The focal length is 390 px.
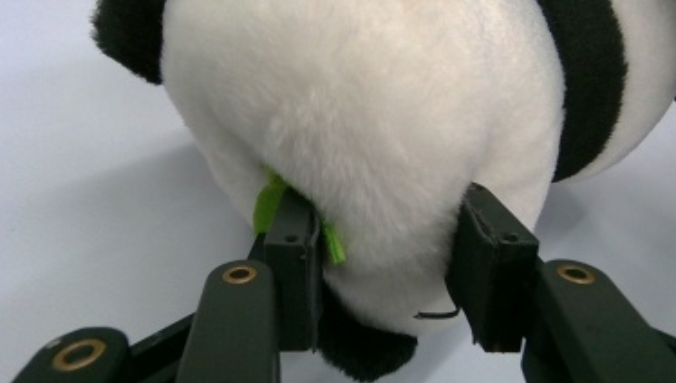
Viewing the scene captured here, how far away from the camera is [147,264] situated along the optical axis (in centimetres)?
14.3

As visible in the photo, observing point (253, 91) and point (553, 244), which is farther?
point (553, 244)

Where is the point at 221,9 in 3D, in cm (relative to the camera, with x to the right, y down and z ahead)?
(-2.2, -3.5, 7.5)

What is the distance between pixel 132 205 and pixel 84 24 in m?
0.105

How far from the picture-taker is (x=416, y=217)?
81 mm

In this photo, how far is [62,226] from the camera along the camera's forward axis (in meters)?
0.140

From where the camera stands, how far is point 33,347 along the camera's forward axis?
12.0cm

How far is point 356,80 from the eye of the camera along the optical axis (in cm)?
7.3

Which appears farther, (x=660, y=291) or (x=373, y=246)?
(x=660, y=291)

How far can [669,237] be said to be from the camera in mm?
261

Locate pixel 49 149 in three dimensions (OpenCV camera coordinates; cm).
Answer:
(-11.2, -1.6, 15.4)

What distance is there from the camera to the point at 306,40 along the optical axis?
7.2 cm

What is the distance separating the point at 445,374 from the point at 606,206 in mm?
179

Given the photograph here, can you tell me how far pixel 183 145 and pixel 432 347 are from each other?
5.41 inches

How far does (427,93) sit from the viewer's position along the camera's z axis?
0.084m

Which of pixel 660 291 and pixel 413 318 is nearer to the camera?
pixel 413 318

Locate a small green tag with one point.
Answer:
(268, 205)
